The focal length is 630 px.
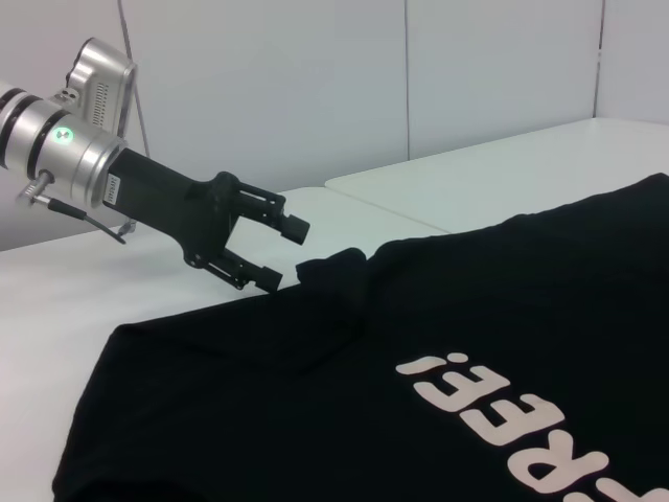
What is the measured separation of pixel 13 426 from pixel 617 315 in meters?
0.422

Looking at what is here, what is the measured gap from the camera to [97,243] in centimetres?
71.9

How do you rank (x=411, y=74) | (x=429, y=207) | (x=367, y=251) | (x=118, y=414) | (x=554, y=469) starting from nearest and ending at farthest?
1. (x=554, y=469)
2. (x=118, y=414)
3. (x=367, y=251)
4. (x=429, y=207)
5. (x=411, y=74)

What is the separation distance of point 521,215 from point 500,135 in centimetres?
42.3

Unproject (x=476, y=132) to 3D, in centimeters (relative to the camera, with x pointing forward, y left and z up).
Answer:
(105.1, -22.3, 19.8)

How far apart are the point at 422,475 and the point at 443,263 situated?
0.932 feet

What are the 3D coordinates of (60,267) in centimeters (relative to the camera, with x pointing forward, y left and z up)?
(65.5, 28.8, -1.5)

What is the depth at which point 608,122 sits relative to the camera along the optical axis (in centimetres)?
113.9

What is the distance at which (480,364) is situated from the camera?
16.72 inches

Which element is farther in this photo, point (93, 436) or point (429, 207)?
point (429, 207)

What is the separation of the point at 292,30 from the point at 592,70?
584mm

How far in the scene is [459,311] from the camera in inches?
19.57

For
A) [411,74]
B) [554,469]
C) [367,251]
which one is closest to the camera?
[554,469]

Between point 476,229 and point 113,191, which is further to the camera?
point 476,229

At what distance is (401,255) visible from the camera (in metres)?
0.602

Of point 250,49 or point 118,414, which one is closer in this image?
point 118,414

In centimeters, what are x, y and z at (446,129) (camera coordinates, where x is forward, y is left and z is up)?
(102.0, -16.9, 19.8)

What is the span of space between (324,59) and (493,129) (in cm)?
34.2

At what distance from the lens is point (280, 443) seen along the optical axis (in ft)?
1.170

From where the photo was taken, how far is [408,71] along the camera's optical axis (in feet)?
3.115

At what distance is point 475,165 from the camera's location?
92.7cm

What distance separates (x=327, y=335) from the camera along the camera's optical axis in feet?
1.540

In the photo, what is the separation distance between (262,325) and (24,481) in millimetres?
191
